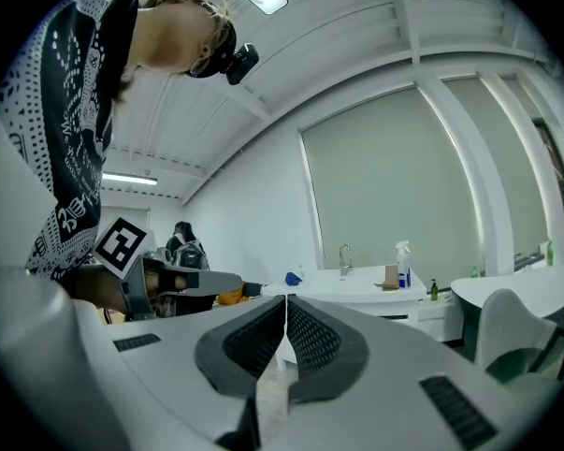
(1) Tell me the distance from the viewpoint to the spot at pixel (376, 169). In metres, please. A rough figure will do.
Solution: 1.17 metres
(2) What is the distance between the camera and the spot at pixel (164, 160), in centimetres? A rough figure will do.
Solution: 218 centimetres
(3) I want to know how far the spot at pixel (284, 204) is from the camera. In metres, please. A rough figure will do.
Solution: 1.59 metres
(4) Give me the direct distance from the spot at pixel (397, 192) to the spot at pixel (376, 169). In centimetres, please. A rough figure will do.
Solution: 30 centimetres
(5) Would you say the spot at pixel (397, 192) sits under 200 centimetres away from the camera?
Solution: yes
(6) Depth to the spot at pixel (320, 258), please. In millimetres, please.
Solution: 1393 millimetres
